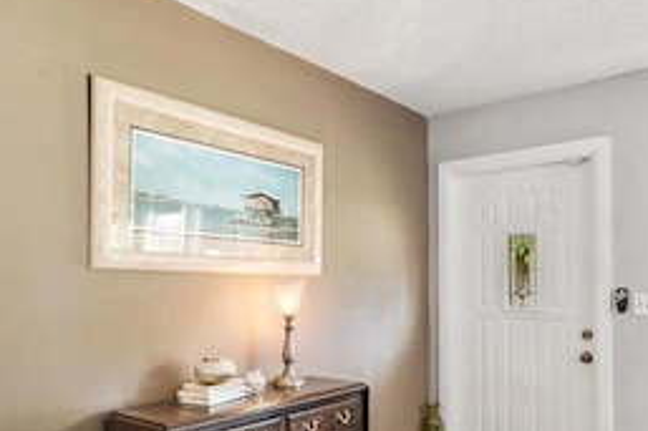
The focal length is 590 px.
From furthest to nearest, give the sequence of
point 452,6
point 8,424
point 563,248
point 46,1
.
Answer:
point 563,248 → point 452,6 → point 46,1 → point 8,424

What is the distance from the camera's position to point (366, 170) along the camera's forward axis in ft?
11.6

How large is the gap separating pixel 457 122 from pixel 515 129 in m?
0.42

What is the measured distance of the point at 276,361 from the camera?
279cm

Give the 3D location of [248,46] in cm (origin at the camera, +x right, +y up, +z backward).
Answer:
(-34, 73, -289)

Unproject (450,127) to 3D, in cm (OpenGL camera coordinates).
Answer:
(84, 53, -403)

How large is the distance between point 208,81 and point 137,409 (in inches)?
55.0

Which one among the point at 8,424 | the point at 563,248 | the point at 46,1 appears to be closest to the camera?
the point at 8,424

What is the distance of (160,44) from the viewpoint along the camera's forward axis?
98.9 inches

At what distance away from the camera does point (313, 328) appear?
3018mm

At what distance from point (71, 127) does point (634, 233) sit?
2783mm

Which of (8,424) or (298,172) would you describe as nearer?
(8,424)

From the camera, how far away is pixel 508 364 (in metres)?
3.59

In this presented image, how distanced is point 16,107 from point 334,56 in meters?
1.61

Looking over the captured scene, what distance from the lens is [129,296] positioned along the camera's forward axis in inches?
88.7

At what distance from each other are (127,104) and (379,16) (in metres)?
1.15

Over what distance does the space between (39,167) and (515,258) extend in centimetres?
271

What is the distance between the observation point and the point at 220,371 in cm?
225

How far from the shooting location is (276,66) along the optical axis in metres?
3.02

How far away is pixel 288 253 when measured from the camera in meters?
2.93

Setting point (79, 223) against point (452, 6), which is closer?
point (79, 223)

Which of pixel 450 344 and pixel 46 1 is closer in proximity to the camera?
pixel 46 1

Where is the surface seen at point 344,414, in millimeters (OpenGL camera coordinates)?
(89, -878, -2450)
